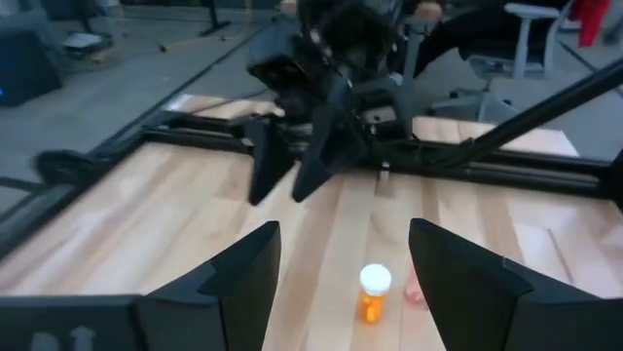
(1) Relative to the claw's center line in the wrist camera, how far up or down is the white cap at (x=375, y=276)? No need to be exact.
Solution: 11 centimetres down
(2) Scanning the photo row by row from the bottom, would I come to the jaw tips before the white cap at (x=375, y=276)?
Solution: no
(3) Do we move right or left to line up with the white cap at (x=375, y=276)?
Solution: right
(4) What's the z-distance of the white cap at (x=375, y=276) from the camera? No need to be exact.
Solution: 27 centimetres
